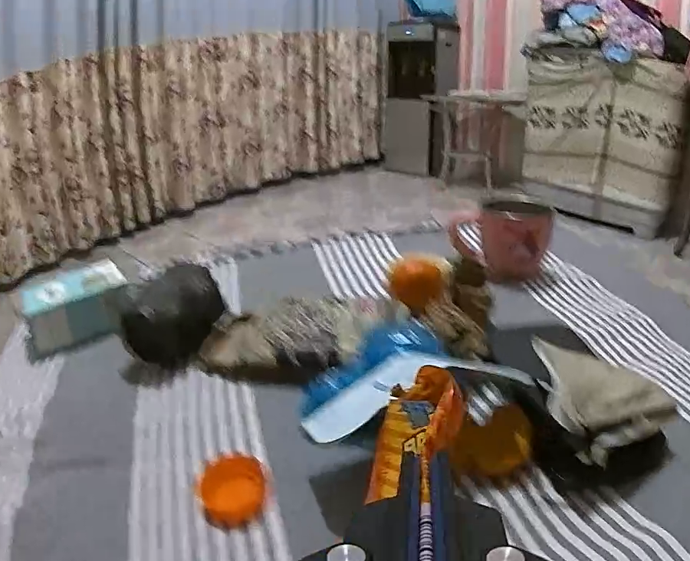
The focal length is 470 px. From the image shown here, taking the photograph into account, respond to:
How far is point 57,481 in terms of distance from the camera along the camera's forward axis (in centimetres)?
24.5

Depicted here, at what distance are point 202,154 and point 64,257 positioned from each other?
904 millimetres

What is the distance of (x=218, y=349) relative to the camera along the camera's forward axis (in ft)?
1.214

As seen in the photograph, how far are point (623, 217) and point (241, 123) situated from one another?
206.8 centimetres

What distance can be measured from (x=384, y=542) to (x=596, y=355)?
0.317 meters

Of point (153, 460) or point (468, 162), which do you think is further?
point (468, 162)

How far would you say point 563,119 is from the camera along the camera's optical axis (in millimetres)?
2018

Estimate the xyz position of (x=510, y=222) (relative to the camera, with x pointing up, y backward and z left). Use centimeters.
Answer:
(5.7, -42.7, -15.3)

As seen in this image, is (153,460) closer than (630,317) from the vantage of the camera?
Yes

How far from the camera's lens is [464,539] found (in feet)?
0.255

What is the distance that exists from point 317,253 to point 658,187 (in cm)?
195.8

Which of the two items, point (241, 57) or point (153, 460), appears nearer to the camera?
point (153, 460)

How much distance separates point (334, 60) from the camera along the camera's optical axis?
2771 mm

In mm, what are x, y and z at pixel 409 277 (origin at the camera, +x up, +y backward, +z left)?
(3, -402, -55)

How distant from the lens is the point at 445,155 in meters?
2.777

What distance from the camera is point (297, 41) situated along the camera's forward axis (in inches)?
101.13

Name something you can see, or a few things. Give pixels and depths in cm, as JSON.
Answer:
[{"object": "striped grey table", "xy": [179, 422], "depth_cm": 29.5}, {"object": "orange cap", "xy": [231, 489], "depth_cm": 23.4}, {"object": "orange snack wrapper", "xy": [417, 430], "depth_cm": 14.0}]

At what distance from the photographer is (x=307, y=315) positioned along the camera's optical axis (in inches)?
14.70
